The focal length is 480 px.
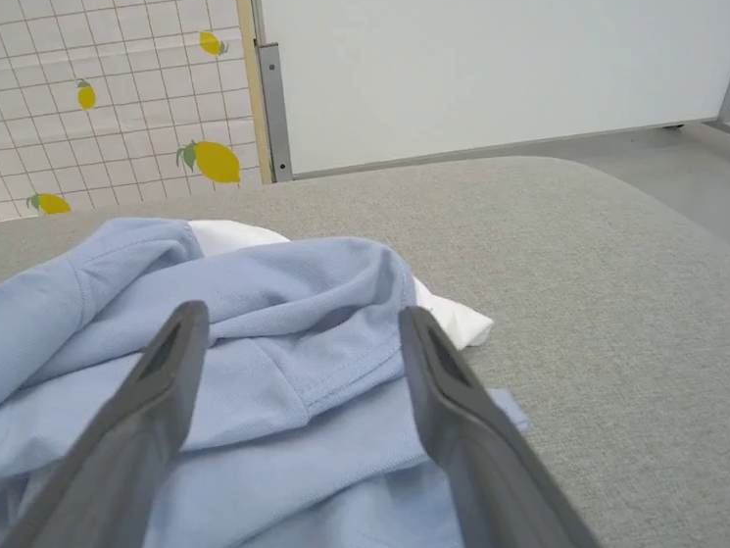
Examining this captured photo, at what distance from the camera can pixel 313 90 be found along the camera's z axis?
3.418 feet

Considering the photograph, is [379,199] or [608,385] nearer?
[608,385]

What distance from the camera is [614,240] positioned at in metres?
0.356

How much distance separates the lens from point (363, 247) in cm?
22.7

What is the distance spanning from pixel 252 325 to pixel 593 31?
121.3 centimetres

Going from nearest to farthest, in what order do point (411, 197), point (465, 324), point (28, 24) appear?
point (465, 324) < point (411, 197) < point (28, 24)

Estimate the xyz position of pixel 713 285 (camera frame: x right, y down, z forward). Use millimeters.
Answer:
(204, 7, 316)

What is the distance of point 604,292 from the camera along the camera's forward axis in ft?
1.003

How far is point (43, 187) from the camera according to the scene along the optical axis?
2.767 feet

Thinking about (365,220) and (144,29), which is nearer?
(365,220)

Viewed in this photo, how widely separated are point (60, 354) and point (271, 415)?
3.63 inches

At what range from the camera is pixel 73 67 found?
0.748 metres

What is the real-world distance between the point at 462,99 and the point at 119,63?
29.14 inches

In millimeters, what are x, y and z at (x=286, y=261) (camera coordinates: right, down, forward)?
(-37, -6, 224)

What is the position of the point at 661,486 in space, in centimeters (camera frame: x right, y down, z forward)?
(11.5, 8.4, 20.6)

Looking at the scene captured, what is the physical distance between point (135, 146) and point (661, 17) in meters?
1.169

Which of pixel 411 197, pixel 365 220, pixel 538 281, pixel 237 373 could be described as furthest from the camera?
pixel 411 197

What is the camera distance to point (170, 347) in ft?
0.289

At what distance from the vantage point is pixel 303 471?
16.2cm

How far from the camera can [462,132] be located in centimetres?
119.3

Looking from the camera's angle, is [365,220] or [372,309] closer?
[372,309]

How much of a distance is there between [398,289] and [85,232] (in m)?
0.285

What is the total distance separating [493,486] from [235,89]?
88.7 cm
